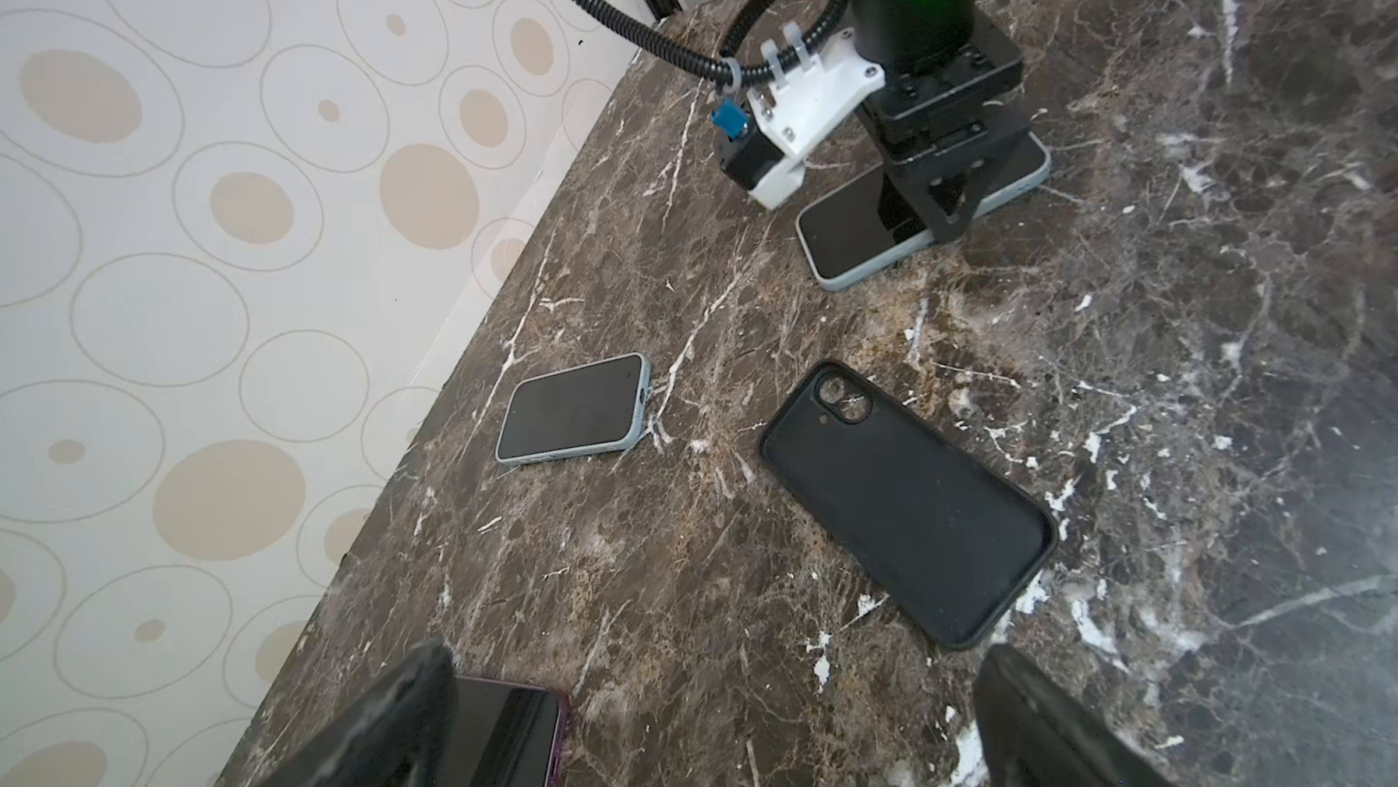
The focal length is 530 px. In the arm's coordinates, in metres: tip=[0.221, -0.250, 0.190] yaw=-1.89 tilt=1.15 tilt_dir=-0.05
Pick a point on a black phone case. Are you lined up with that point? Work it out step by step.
Black phone case: pixel (937, 526)
Going straight down, the gripper lands at: (930, 722)
Error right in the picture ≈ 0.022 m
Error up in the picture ≈ 0.075 m
Picture right, in the arm's axes = (cos(yaw), sin(yaw)) = (cos(-1.89), sin(-1.89)) = (-0.314, -0.949)
Picture up, in the arm's axes = (-sin(yaw), cos(yaw)) = (0.949, -0.314)
Move = error right * picture right + error up * picture up = 0.022 * (-0.314, -0.949) + 0.075 * (0.949, -0.314) = (0.064, -0.044) m
Target = tip + move = (0.221, -0.250) + (0.064, -0.044) = (0.285, -0.294) m
Distance to move = sqrt(0.064^2 + (-0.044)^2) = 0.078 m
Lined up (within 0.02 m)? 0.078 >= 0.02, so no
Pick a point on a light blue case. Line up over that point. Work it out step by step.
Light blue case: pixel (625, 442)
Going straight down, the gripper lands at: (930, 722)
Error right in the picture ≈ -0.174 m
Error up in the picture ≈ 0.168 m
Picture right, in the arm's axes = (cos(yaw), sin(yaw)) = (cos(-1.89), sin(-1.89)) = (-0.314, -0.949)
Picture up, in the arm's axes = (-sin(yaw), cos(yaw)) = (0.949, -0.314)
Move = error right * picture right + error up * picture up = -0.174 * (-0.314, -0.949) + 0.168 * (0.949, -0.314) = (0.214, 0.112) m
Target = tip + move = (0.221, -0.250) + (0.214, 0.112) = (0.435, -0.138) m
Distance to move = sqrt(0.214^2 + 0.112^2) = 0.242 m
Lined up before the move (within 0.02 m)? 0.242 >= 0.02, so no
